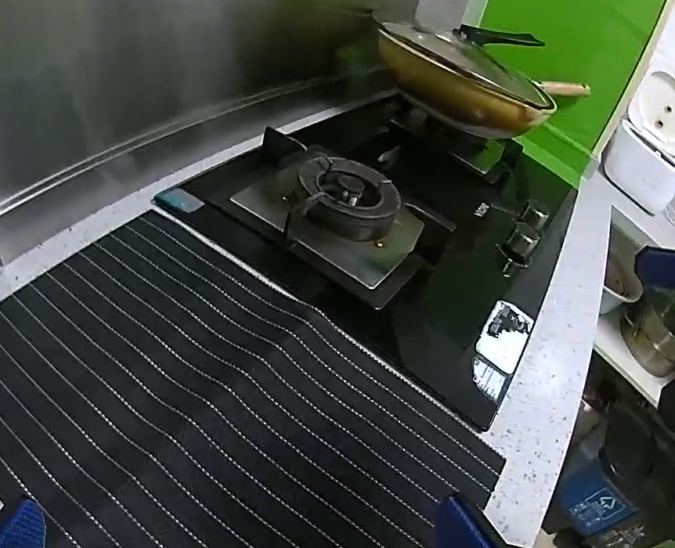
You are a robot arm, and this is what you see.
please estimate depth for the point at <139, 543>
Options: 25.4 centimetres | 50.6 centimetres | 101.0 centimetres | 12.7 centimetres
25.4 centimetres
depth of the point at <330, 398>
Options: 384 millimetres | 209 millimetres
384 millimetres
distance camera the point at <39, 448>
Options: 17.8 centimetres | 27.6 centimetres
27.6 centimetres
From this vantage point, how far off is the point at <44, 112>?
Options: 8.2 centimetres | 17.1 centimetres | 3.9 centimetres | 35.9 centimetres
35.9 centimetres
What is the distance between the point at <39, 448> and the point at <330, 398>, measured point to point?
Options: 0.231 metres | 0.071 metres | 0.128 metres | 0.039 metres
0.231 metres
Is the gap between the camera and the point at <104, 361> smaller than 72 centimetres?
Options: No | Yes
Yes
